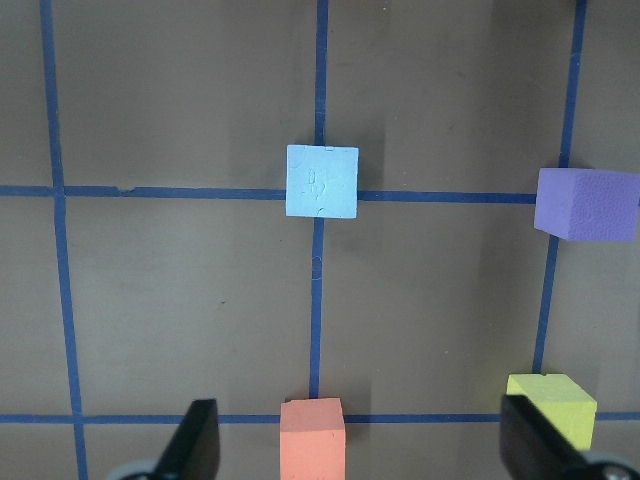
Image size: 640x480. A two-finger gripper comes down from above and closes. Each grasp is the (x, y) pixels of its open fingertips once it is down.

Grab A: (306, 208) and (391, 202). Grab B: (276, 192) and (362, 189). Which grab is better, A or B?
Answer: B

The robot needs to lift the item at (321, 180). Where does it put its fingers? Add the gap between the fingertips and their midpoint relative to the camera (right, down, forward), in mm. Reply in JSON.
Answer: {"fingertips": [[275, 179], [364, 180]], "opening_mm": 79, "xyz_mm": [-2, -53, 414]}

